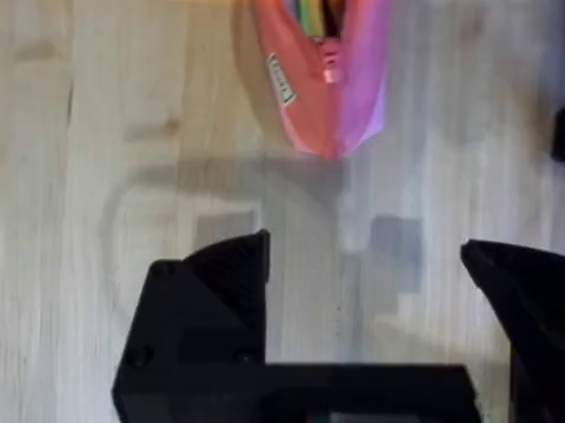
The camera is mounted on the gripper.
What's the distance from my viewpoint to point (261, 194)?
approximately 35.7 cm

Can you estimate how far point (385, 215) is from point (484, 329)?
approximately 13.0 cm

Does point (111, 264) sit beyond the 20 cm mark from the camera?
yes

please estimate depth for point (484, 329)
approximately 37.0 cm

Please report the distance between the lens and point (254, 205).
approximately 35.7 cm

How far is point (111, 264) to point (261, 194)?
approximately 13.7 cm

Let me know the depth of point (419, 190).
approximately 36.7 cm

